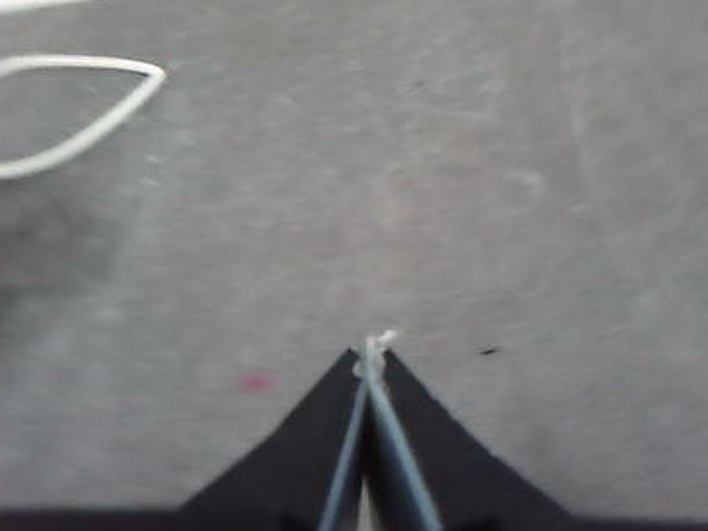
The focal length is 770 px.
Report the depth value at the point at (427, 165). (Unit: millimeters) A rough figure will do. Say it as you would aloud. four hundred four millimetres
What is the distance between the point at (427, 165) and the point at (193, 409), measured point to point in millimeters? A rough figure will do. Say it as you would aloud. one hundred eighty-one millimetres
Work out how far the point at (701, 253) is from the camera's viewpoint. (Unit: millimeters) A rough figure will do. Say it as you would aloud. three hundred twenty millimetres
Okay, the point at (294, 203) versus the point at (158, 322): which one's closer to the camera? the point at (158, 322)
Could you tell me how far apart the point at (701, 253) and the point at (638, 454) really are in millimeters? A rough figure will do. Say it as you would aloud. one hundred nine millimetres
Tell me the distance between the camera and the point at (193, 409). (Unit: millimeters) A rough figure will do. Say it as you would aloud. two hundred ninety-four millimetres
